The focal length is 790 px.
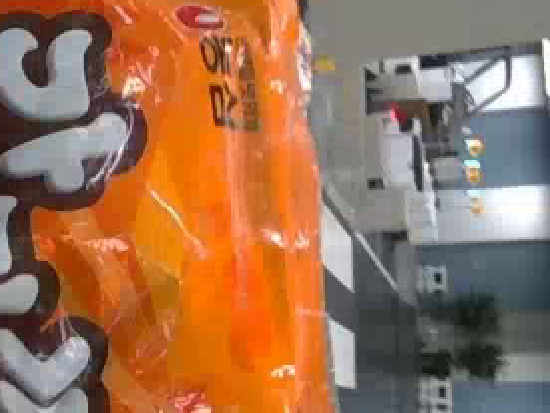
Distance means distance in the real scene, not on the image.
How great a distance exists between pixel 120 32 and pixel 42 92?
2.0 cm

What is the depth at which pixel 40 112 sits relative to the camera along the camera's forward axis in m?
0.155

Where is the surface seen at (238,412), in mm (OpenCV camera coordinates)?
(-8, 42, 161)

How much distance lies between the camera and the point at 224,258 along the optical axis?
0.163 meters

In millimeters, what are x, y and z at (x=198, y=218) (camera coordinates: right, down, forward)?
(-16, 3, 160)

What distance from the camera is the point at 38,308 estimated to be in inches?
5.85

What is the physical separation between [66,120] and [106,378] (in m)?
0.052

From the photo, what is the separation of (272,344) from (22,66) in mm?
77

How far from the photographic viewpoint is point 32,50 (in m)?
0.158

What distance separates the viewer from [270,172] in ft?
0.570

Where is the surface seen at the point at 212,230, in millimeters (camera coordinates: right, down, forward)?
(-13, 5, 162)

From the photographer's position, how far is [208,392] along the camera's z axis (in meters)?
0.159

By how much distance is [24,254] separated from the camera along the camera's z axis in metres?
0.149

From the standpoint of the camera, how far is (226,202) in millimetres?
165

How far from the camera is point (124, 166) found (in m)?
0.155
